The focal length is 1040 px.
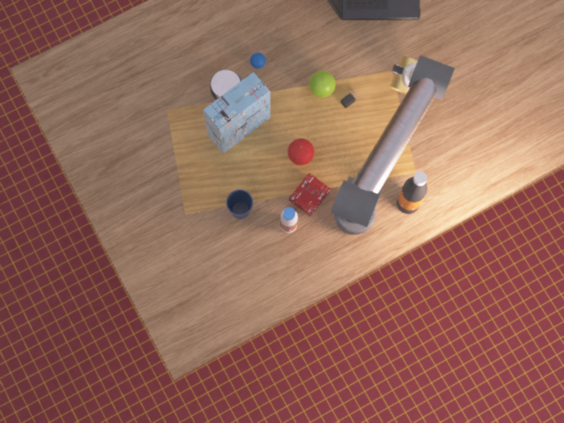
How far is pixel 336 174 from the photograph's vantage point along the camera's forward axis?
269.0 centimetres

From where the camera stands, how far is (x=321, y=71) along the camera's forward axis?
2.705 meters

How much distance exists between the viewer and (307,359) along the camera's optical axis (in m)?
3.276

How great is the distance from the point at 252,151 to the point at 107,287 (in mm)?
884

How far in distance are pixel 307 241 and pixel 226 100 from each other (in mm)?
419

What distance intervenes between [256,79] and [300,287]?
532 mm

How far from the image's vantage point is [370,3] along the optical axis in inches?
110.32

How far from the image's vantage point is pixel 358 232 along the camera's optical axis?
2.621m

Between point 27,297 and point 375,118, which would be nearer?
point 375,118

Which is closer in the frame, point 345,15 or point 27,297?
point 345,15

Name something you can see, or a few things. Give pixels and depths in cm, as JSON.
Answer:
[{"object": "ball", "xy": [257, 60], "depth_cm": 272.5}, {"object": "bottle", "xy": [288, 220], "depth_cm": 255.4}]

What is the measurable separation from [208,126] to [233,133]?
0.067 meters

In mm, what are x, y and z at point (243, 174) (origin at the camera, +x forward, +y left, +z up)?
(2688, 99, 95)

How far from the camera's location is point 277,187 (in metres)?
2.680

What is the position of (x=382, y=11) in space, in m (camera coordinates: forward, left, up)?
(2.796, -0.270, 0.539)

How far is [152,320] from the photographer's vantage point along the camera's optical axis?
2.591m

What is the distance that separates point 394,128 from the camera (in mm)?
2341

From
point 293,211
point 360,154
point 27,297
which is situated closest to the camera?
point 293,211
